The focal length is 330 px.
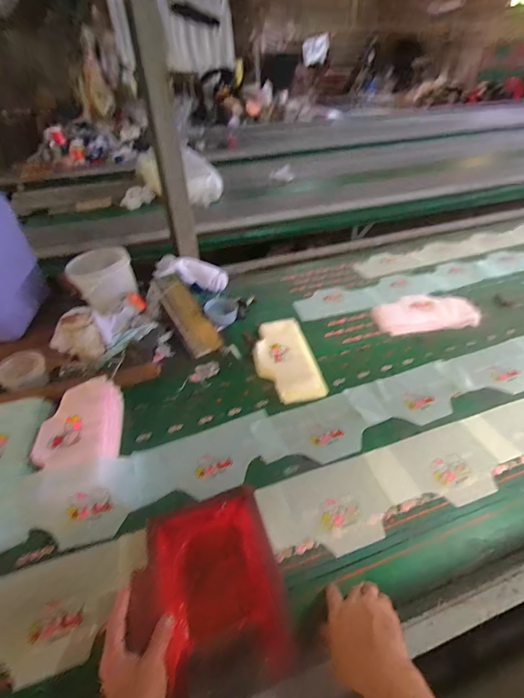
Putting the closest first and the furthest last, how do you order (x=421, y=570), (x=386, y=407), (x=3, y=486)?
1. (x=421, y=570)
2. (x=3, y=486)
3. (x=386, y=407)

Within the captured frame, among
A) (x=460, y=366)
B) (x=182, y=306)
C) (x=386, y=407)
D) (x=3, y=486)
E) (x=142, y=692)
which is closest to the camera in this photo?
(x=142, y=692)

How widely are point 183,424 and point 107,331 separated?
41.9cm

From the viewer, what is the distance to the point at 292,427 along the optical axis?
2.744 feet

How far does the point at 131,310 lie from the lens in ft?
3.798

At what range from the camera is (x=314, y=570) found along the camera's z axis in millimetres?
591

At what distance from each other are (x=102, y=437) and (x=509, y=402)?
1014 mm

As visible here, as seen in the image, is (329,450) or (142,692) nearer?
(142,692)

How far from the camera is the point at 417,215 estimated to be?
2430 mm

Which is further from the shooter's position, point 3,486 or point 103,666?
point 3,486

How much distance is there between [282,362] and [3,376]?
2.726ft

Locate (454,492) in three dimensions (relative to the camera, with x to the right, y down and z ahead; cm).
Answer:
(39.5, 29.5, 68.7)

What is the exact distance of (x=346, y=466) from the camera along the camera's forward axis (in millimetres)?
746

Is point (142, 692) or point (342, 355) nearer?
point (142, 692)

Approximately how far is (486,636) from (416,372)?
1.002m

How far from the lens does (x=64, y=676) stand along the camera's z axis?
1.676 feet

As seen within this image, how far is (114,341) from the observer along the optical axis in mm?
1068

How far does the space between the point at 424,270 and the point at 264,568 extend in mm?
1320

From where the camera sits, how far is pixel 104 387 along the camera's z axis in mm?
859

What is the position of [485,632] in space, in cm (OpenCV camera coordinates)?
(77.3, 98.4, 115.6)

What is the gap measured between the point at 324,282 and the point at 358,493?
925 millimetres

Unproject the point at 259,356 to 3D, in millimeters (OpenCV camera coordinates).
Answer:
(-8, 22, 1003)

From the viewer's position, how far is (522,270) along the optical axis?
142.4cm
